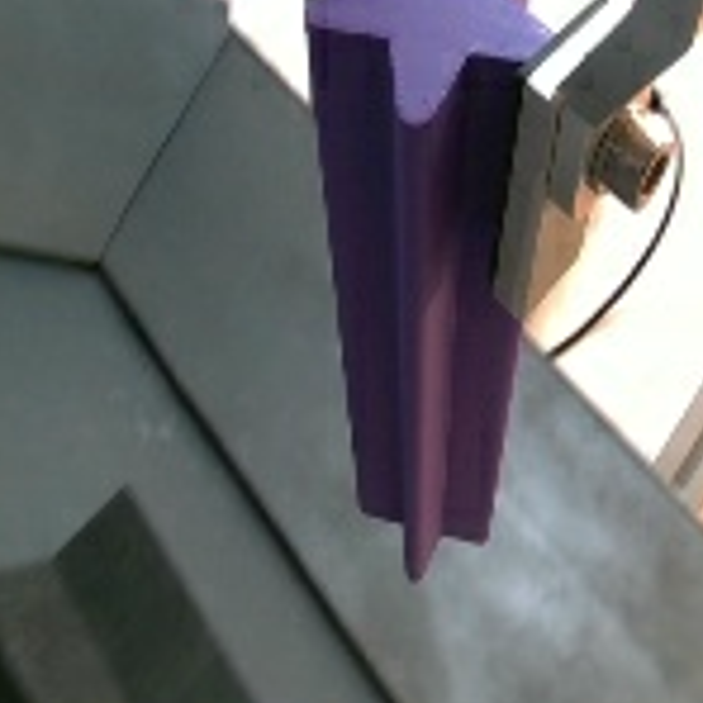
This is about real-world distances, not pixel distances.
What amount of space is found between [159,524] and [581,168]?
34.8 centimetres

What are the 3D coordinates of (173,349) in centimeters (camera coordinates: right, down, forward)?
(-12.2, -0.1, 51.9)

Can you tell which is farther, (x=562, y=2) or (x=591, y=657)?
(x=562, y=2)

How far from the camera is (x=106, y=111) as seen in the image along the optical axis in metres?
0.560

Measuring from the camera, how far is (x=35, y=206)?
511 mm

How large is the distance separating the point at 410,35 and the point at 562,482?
385 millimetres

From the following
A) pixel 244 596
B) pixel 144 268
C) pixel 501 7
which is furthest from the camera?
pixel 144 268

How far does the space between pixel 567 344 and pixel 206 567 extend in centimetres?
33.4

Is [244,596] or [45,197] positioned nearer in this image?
[244,596]

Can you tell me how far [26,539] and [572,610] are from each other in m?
0.295

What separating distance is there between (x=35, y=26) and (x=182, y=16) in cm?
14.1

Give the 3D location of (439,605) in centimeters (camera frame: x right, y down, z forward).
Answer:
(5.2, 11.1, 43.5)

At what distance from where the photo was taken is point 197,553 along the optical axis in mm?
414

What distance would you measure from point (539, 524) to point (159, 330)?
275 mm

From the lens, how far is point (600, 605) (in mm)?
433

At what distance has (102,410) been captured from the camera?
0.452m

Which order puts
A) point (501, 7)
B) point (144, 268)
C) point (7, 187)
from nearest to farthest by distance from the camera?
point (501, 7) → point (7, 187) → point (144, 268)

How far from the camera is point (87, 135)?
21.48 inches

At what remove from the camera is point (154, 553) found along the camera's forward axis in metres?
0.338

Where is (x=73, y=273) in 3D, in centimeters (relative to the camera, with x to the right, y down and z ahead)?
(-19.9, -4.3, 54.4)

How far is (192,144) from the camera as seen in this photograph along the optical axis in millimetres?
606

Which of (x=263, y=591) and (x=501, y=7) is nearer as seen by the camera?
(x=501, y=7)

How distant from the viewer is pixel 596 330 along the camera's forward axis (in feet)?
1.940
